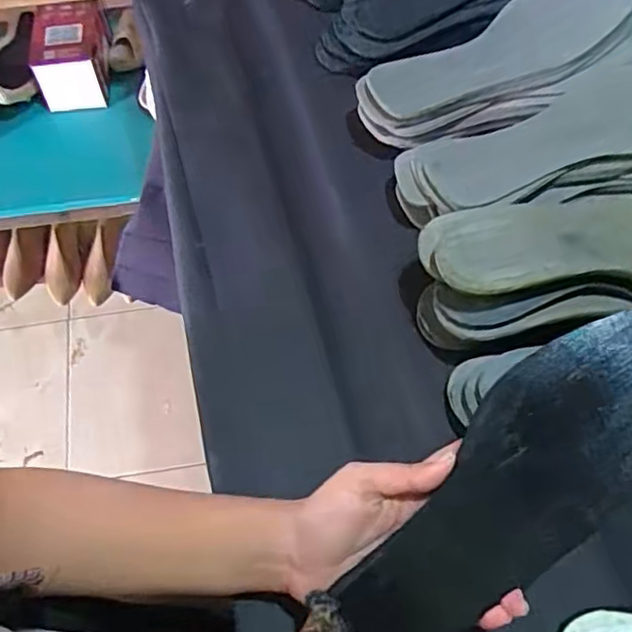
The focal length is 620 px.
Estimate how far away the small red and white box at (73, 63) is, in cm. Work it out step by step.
Edges: (68, 3), (68, 111)
Physical span: about 17.1 cm
Span in pixels = 111 - 3 = 108 px
Depth = focal length * physical span / span in pixels = 620 * 17.1 / 108 = 98.2 cm
